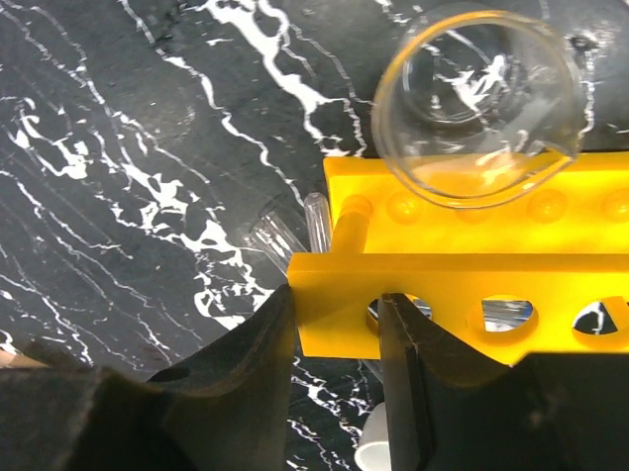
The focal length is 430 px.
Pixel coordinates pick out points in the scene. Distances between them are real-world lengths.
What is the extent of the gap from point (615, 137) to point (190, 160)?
201 mm

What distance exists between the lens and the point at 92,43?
204 millimetres

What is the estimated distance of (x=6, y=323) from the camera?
331mm

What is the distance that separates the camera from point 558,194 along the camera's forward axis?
6.34 inches

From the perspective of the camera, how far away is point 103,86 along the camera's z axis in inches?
8.46

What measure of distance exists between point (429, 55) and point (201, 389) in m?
0.162

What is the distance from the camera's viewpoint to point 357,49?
182 mm

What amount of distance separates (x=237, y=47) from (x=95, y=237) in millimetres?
151

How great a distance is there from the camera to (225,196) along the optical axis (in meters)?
0.234

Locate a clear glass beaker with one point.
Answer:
(472,107)

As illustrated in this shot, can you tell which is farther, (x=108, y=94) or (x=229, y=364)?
(x=108, y=94)

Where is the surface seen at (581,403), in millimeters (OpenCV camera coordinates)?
(20, 13, 31)

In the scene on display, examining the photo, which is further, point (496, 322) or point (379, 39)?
point (496, 322)

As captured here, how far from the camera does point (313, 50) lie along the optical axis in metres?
0.186

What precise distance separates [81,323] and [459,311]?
281 mm

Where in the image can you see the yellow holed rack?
[538, 235]

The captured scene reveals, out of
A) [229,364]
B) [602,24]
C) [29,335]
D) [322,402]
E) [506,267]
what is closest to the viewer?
[229,364]

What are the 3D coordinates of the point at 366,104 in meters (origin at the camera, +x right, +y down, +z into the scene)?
(0.024, -0.059, 0.194)

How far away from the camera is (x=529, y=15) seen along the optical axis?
6.38 inches
